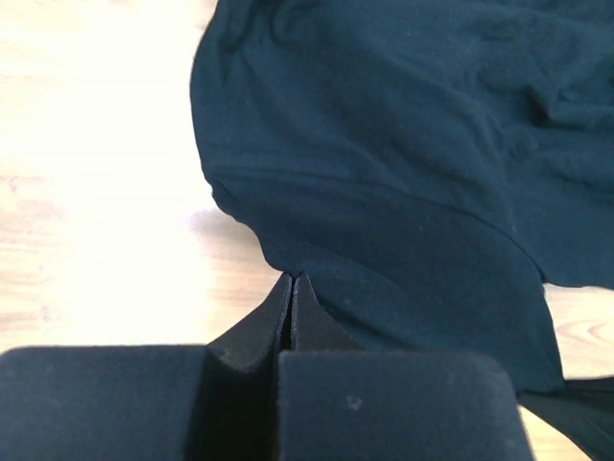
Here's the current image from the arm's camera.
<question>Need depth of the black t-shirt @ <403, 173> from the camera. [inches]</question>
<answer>Roughly 11.1 inches.</answer>
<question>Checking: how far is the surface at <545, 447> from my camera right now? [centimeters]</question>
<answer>35.4 centimeters, roughly.</answer>
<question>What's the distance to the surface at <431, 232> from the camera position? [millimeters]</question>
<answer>283 millimeters.</answer>
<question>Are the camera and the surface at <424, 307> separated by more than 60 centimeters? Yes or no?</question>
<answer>no</answer>
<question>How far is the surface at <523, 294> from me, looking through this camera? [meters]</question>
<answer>I'd estimate 0.278 meters.</answer>
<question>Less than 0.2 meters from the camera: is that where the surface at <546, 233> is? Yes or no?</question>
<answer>no</answer>
